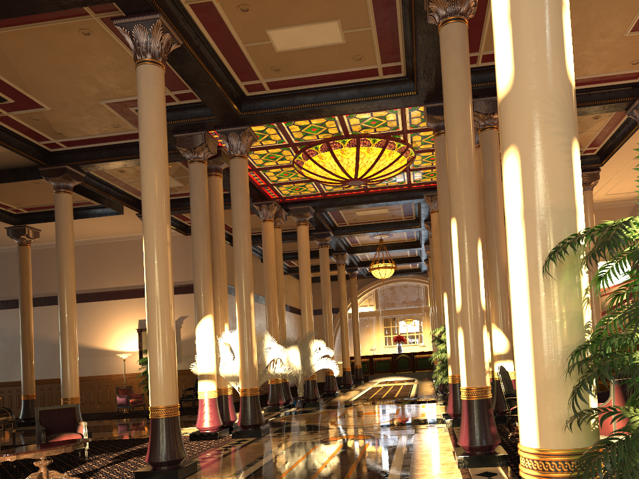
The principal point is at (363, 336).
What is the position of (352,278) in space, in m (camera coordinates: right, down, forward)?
(-0.55, -2.92, 27.46)

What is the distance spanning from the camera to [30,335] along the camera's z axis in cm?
1608

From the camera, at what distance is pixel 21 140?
10814 millimetres

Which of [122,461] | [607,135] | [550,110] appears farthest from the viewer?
[607,135]

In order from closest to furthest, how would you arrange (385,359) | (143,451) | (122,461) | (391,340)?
(122,461)
(143,451)
(385,359)
(391,340)

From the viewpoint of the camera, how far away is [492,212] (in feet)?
32.2

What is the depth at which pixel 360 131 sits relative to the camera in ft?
38.2

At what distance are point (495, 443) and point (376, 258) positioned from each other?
2132cm

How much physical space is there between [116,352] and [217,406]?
1087cm

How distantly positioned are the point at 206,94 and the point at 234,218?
224 cm

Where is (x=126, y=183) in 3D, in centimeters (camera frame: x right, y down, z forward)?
(-603, -389, 1378)

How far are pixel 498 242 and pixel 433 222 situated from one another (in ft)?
19.7

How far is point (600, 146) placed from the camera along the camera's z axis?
1353 centimetres

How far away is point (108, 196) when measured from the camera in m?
14.0

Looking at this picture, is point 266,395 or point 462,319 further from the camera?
point 266,395

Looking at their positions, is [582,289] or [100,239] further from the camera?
[100,239]

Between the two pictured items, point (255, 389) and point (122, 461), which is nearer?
point (122, 461)

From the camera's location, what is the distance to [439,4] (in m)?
6.55

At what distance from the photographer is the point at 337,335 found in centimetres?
3219

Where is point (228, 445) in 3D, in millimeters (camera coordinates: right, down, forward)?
(-2267, 1882, 9318)

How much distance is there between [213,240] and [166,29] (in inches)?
184

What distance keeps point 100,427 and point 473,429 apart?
11.2m

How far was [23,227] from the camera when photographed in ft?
52.2
